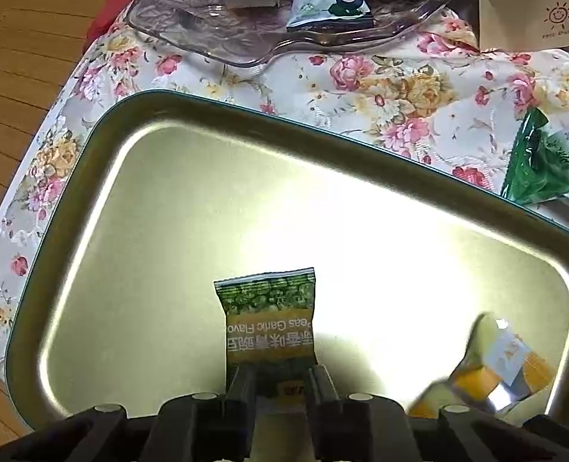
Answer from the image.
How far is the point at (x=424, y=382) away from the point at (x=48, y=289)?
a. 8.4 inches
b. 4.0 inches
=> a
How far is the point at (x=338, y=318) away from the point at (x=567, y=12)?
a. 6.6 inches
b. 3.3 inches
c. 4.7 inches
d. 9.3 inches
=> d
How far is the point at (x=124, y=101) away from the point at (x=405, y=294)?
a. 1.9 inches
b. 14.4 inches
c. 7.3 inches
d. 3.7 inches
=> c
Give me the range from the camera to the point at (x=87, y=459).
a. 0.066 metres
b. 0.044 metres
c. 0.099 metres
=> a
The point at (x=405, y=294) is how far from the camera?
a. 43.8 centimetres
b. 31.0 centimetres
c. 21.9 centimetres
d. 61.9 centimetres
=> c
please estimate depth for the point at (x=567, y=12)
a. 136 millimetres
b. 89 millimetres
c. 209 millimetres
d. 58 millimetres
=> c
